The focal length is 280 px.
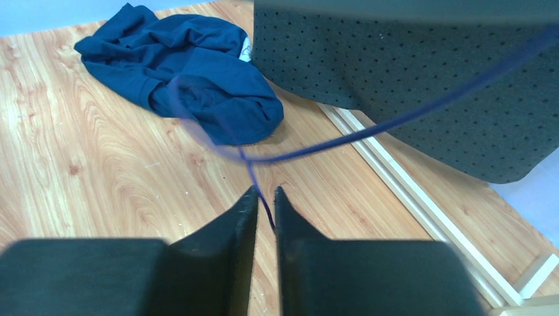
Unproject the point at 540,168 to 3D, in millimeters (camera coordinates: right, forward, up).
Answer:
(410, 437, -19)

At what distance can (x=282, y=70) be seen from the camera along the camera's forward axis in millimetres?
475

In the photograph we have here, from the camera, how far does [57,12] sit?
0.567m

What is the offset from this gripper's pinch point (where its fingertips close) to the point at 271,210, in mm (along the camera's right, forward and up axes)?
(-2, 267, -61)

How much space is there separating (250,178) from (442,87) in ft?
0.980

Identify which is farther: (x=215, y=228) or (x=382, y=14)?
(x=382, y=14)

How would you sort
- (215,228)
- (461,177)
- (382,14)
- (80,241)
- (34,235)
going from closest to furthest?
(80,241)
(215,228)
(382,14)
(34,235)
(461,177)

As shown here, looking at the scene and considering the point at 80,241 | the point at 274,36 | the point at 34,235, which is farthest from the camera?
the point at 274,36

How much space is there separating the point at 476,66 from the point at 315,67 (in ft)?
0.720

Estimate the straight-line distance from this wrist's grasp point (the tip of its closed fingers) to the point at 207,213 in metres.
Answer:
0.272

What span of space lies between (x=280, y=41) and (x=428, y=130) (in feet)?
0.871

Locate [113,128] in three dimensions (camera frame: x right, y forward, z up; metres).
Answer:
(-0.261, 0.450, 0.044)

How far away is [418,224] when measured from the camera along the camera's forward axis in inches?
17.41

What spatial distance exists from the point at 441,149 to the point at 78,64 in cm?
64.7

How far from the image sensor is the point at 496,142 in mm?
395

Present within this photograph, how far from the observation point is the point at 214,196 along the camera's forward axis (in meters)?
0.414

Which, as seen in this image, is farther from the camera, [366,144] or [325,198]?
[366,144]

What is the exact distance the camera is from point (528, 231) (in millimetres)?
469

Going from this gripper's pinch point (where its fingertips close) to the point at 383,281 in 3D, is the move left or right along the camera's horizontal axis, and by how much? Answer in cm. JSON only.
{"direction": "right", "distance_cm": 1.7}

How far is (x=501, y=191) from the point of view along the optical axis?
0.497 metres

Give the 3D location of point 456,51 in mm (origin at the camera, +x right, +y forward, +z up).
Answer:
(216, 338, 127)

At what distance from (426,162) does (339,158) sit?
168 millimetres

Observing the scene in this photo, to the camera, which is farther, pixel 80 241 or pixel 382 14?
pixel 382 14

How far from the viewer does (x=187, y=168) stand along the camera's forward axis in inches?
16.99

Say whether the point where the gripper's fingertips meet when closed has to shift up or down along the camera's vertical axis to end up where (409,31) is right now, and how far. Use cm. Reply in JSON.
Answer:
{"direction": "up", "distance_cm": 16.6}

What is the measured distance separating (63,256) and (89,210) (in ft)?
1.355

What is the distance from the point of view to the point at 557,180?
42.7 cm
